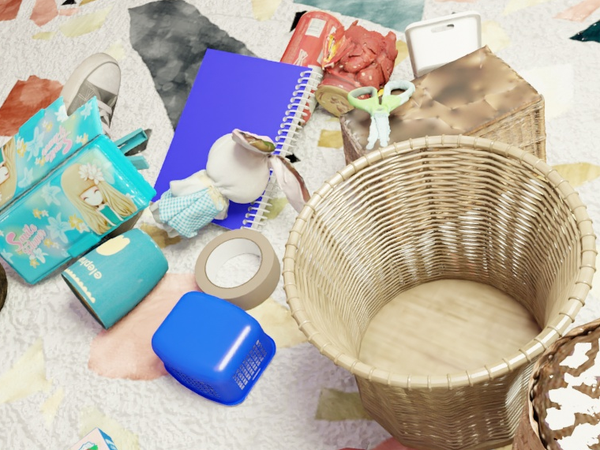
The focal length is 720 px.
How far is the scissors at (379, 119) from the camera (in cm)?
68.9
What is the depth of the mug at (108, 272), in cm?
84.9
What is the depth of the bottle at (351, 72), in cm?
89.1
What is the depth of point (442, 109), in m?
0.71
